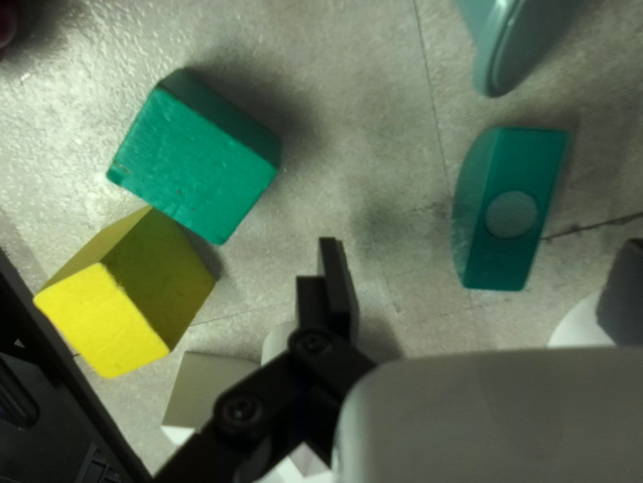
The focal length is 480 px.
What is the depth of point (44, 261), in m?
0.189
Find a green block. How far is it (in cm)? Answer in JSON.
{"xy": [197, 156], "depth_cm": 13.3}
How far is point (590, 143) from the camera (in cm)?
15.9
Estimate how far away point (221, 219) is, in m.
0.142
